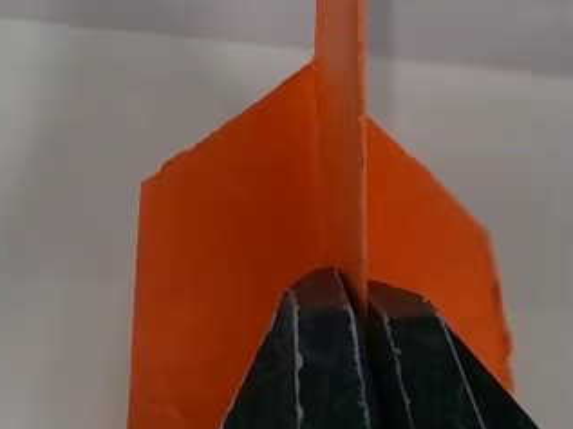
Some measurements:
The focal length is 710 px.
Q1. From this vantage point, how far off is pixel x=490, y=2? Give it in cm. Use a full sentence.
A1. From the viewpoint of this photo, pixel x=490, y=2 is 19.4 centimetres away.

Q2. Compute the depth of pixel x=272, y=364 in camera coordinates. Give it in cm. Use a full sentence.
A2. Pixel x=272, y=364 sits 7.4 centimetres from the camera.

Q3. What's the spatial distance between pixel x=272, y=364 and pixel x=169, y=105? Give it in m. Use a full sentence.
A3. The direct distance between pixel x=272, y=364 and pixel x=169, y=105 works out to 0.112 metres.

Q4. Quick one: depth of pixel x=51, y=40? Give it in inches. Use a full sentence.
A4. Measured from the camera, pixel x=51, y=40 is 7.1 inches away.

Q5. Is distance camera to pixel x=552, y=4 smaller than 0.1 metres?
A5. No.

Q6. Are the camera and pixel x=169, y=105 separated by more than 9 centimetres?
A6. Yes.

